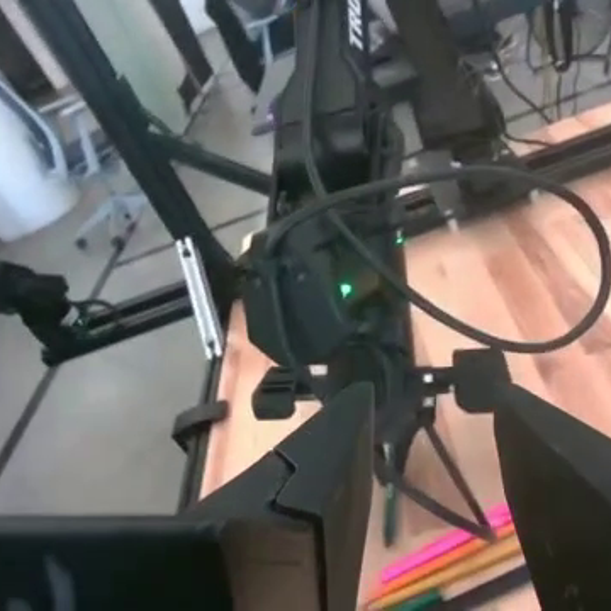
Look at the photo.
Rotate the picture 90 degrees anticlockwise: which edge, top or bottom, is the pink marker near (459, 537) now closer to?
Top.

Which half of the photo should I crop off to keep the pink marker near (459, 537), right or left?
Left.

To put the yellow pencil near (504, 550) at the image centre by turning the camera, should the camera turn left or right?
Right.

